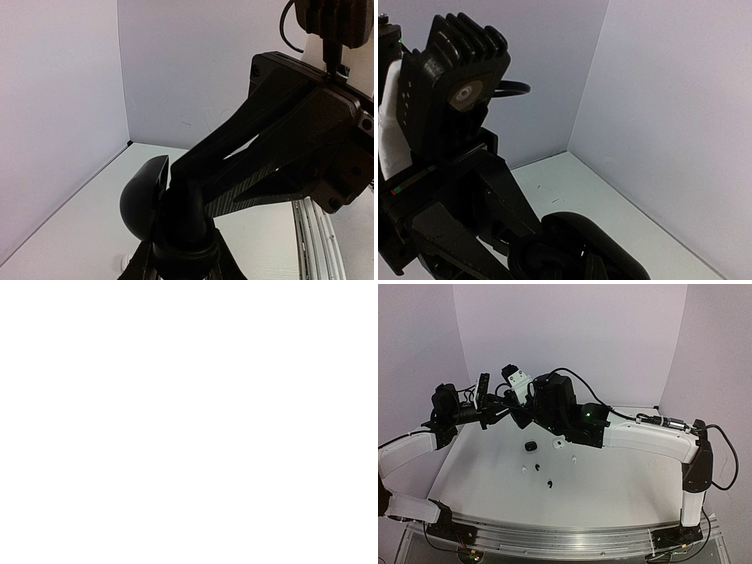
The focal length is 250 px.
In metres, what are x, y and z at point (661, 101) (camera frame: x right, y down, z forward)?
(0.239, -0.096, 0.576)

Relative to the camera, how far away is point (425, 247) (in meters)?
0.098

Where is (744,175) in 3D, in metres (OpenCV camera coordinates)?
(0.405, 0.076, 0.453)

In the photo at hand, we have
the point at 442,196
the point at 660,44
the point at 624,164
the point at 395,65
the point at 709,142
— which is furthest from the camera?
the point at 624,164

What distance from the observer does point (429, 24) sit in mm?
354

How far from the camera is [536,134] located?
711mm

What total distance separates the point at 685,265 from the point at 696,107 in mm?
395

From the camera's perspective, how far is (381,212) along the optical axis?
9.8 cm

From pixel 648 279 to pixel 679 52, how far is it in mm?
546

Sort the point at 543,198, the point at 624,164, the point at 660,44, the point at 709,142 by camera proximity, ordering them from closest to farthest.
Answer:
1. the point at 709,142
2. the point at 660,44
3. the point at 543,198
4. the point at 624,164

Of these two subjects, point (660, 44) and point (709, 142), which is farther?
point (660, 44)

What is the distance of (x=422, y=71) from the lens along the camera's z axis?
0.210 ft

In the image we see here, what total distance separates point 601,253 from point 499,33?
97 mm

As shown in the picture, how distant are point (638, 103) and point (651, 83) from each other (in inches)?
2.66

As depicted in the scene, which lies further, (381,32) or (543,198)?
(543,198)

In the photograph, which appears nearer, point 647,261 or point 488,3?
point 488,3

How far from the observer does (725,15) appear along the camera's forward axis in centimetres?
40.8

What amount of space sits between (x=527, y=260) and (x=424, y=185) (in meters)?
0.064

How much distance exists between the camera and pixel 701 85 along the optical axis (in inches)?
19.40

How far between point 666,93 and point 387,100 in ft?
1.919

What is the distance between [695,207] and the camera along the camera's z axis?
0.559 meters

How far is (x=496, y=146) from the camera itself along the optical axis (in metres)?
0.163

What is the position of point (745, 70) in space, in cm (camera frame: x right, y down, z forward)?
(37.7, -15.0, 41.0)
